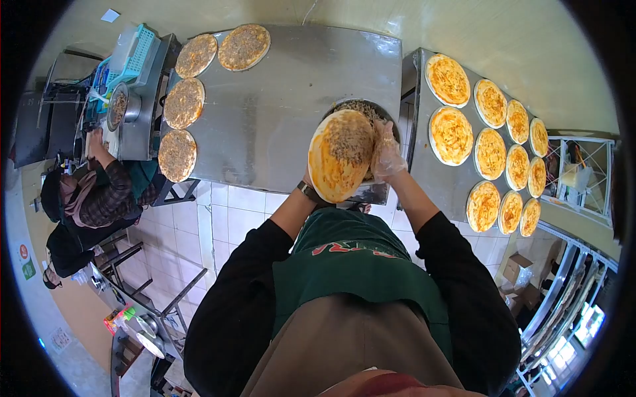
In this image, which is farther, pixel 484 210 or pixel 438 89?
pixel 484 210

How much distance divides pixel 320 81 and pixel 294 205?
0.416 meters

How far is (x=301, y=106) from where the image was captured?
0.587 metres

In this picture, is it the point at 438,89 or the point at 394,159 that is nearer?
the point at 394,159

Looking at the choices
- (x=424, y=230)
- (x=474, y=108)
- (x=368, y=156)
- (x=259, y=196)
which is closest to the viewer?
(x=424, y=230)

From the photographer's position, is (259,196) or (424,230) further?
(259,196)

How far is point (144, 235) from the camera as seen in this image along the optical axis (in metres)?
1.536

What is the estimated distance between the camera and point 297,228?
1.363 feet

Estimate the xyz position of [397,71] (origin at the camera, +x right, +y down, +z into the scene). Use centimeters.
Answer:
(26.4, -41.1, 54.0)

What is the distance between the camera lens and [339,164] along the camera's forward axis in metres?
0.408

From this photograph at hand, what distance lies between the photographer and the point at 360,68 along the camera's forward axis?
1.791ft

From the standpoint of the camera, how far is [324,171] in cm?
39.4

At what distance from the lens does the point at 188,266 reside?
1580mm

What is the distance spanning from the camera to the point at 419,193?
38.5 centimetres

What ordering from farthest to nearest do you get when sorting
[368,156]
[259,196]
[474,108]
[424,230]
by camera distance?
[259,196], [474,108], [368,156], [424,230]

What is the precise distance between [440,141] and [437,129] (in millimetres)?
40

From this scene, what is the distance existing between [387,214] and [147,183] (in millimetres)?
1468

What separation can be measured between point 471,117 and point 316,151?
62.5 cm

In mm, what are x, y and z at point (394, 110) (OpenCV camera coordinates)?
(238, -263, 559)

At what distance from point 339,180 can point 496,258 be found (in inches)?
82.49

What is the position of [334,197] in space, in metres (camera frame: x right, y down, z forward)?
(0.037, 0.003, 0.436)

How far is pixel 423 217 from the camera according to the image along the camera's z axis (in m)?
0.379

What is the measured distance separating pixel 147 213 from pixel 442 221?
87.60 inches
